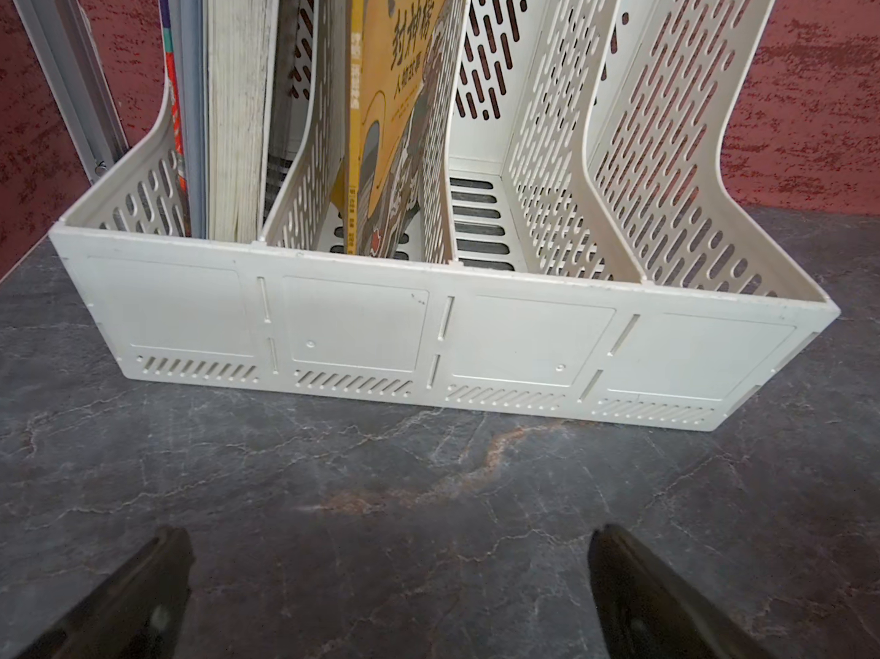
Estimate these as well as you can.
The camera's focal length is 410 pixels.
For a straight-on approach to the white perforated plastic basket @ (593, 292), what lateral and vertical repositioning does the gripper need first? Answer: right by 8.3 cm / up by 1.8 cm
How far does the hand need to go straight ahead to be even with the white perforated plastic basket? Answer: 9.1 cm
